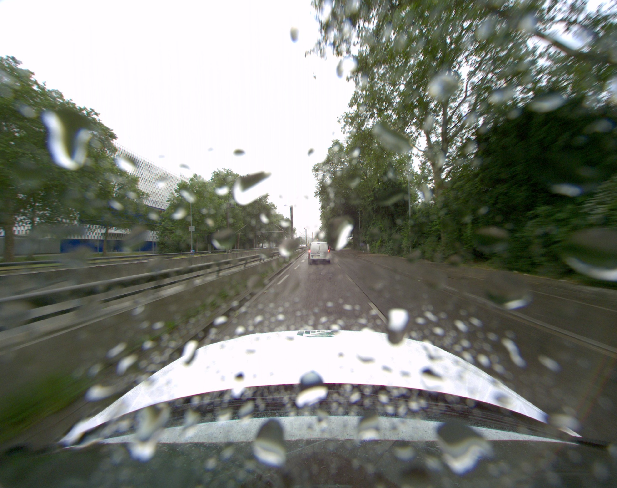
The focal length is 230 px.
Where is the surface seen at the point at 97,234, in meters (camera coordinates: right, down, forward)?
(-49.36, -1.91, 53.00)

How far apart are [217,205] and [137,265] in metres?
37.0

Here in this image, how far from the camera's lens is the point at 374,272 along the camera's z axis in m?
12.7

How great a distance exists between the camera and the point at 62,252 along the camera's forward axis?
4533 centimetres

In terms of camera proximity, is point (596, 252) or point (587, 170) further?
point (587, 170)

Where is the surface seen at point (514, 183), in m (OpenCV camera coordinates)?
(8.33, -2.43, 9.56)

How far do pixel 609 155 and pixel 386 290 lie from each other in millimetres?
8826

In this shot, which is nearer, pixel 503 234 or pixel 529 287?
pixel 529 287

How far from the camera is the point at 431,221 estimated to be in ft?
65.0

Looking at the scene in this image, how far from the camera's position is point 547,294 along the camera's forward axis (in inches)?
250

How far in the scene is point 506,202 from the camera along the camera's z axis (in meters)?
9.91

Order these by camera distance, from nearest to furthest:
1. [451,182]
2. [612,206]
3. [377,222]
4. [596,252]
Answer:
1. [612,206]
2. [596,252]
3. [451,182]
4. [377,222]

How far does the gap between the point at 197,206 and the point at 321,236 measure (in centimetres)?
3532

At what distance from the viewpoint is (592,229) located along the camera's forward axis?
728cm

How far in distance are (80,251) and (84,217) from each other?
643 inches

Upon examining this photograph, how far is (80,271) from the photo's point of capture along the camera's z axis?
1006 cm

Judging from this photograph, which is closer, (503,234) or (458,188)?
(503,234)

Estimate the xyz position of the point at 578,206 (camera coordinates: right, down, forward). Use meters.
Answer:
(8.96, -1.19, 7.79)

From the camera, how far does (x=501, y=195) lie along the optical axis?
32.0ft

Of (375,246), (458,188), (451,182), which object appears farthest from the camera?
(375,246)

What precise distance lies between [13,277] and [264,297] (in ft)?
28.8

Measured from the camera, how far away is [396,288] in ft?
26.2

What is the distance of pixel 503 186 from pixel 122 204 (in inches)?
2008
